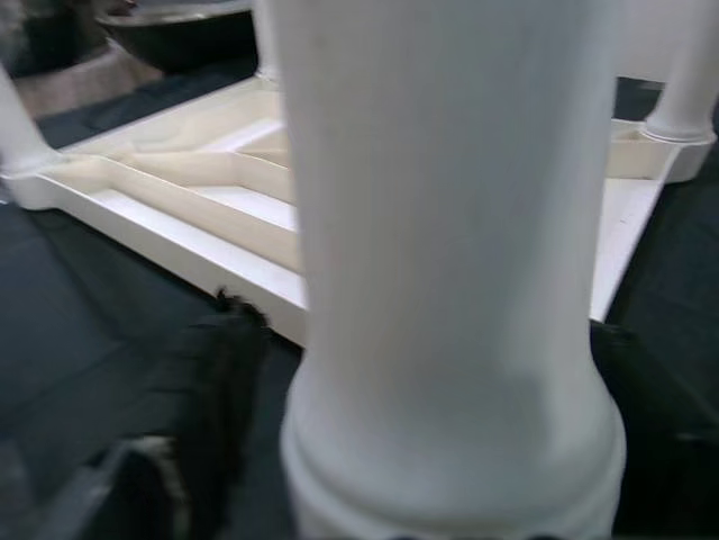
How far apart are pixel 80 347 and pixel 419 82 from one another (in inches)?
11.48

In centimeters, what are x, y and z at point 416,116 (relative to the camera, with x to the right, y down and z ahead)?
(0.8, -2.4, 6.9)

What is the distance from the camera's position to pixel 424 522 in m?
0.06

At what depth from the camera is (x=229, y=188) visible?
0.40 m

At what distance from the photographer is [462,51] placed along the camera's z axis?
0.216 ft

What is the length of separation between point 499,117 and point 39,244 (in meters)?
0.42

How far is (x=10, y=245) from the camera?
379 mm

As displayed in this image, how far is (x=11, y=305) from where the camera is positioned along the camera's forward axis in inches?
12.53

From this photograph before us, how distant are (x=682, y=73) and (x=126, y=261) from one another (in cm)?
45.8

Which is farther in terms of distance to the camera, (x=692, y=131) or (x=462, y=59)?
(x=692, y=131)

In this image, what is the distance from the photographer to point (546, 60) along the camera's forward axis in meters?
0.07

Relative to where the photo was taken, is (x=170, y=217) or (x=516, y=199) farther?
(x=170, y=217)

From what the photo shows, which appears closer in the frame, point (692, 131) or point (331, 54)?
point (331, 54)

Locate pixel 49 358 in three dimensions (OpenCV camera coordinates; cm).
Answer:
(-19.1, 5.1, 27.6)

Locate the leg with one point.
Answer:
(448, 281)

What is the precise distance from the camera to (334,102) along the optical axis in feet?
0.24

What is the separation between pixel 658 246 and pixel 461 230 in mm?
293

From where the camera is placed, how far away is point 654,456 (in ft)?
0.20
